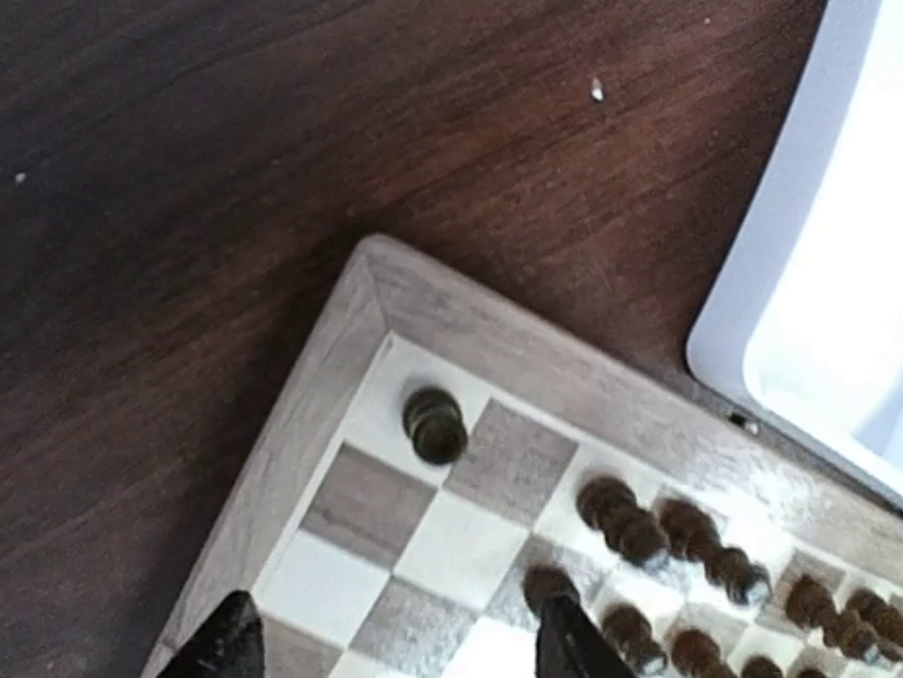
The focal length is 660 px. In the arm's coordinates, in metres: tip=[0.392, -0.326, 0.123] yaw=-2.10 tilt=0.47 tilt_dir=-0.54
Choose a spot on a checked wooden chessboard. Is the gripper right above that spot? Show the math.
Checked wooden chessboard: at (382, 560)
Going straight down, the gripper lands at: (399, 488)
Error right in the picture: about -0.005 m
Error up in the picture: about -0.023 m
Picture right, in the arm's axes = (cos(yaw), sin(yaw)) = (cos(-2.10), sin(-2.10)) = (-0.505, -0.863)
Picture up, in the arm's axes = (-sin(yaw), cos(yaw)) = (0.863, -0.505)
Move = error right * picture right + error up * picture up = -0.005 * (-0.505, -0.863) + (-0.023) * (0.863, -0.505) = (-0.017, 0.016) m
Goal = tip + move = (0.392, -0.326) + (-0.017, 0.016) = (0.375, -0.310) m
Length of the move = sqrt((-0.017)^2 + 0.016^2) = 0.023 m
Lined up (within 0.02 m)? 0.023 >= 0.02, so no
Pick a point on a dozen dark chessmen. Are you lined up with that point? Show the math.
Dozen dark chessmen: at (870, 632)
Going straight down, the gripper lands at: (399, 488)
Error right in the picture: about 0.144 m
Error up in the picture: about -0.049 m
Picture right, in the arm's axes = (cos(yaw), sin(yaw)) = (cos(-2.10), sin(-2.10)) = (-0.505, -0.863)
Picture up, in the arm's axes = (-sin(yaw), cos(yaw)) = (0.863, -0.505)
Move = error right * picture right + error up * picture up = 0.144 * (-0.505, -0.863) + (-0.049) * (0.863, -0.505) = (-0.115, -0.100) m
Goal = tip + move = (0.392, -0.326) + (-0.115, -0.100) = (0.277, -0.426) m
Length of the move = sqrt((-0.115)^2 + (-0.100)^2) = 0.152 m
Lined up (within 0.02 m)? 0.152 >= 0.02, so no
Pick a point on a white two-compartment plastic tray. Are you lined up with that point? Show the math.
White two-compartment plastic tray: at (849, 324)
Going straight down, the gripper lands at: (399, 488)
Error right in the picture: about 0.166 m
Error up in the picture: about 0.045 m
Picture right, in the arm's axes = (cos(yaw), sin(yaw)) = (cos(-2.10), sin(-2.10)) = (-0.505, -0.863)
Picture up, in the arm's axes = (-sin(yaw), cos(yaw)) = (0.863, -0.505)
Move = error right * picture right + error up * picture up = 0.166 * (-0.505, -0.863) + 0.045 * (0.863, -0.505) = (-0.045, -0.166) m
Goal = tip + move = (0.392, -0.326) + (-0.045, -0.166) = (0.347, -0.492) m
Length of the move = sqrt((-0.045)^2 + (-0.166)^2) = 0.172 m
Lined up (within 0.02 m)? 0.172 >= 0.02, so no
